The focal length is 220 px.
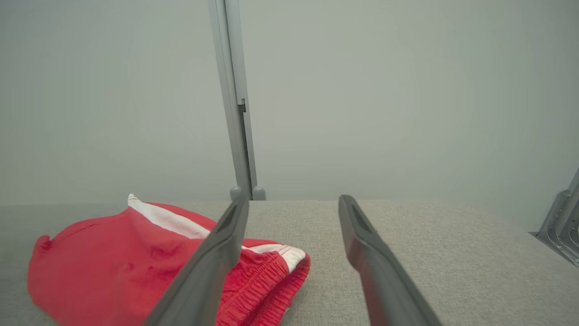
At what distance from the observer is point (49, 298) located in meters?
0.19

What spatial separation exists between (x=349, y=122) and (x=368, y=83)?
0.10m

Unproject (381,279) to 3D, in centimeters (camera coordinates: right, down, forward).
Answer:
(2.7, 2.9, 6.5)

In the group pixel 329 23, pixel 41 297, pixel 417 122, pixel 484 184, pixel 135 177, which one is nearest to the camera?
pixel 41 297

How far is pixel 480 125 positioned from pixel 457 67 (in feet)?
0.56

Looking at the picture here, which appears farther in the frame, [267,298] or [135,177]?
[135,177]

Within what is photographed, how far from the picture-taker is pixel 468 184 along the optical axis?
0.65 meters

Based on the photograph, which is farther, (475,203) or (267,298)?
(475,203)

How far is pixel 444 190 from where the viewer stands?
0.67 metres

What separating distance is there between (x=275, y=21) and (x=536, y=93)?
0.68 meters

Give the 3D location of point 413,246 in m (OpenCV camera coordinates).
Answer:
(0.146, 0.076, 0.259)

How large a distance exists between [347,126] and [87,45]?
2.362ft

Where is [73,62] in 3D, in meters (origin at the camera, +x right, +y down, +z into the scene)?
(-0.583, -0.324, 0.577)

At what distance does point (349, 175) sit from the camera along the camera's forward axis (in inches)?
26.37

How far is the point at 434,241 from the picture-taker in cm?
26.8

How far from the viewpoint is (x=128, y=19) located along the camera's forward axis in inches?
20.85

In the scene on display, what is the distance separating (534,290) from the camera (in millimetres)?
199

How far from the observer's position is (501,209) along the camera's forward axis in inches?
26.52

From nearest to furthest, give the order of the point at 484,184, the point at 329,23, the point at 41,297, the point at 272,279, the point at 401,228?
the point at 272,279 → the point at 41,297 → the point at 401,228 → the point at 329,23 → the point at 484,184

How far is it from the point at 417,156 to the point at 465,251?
17.29 inches

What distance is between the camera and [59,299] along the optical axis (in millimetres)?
185

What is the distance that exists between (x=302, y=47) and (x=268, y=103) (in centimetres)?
15.9
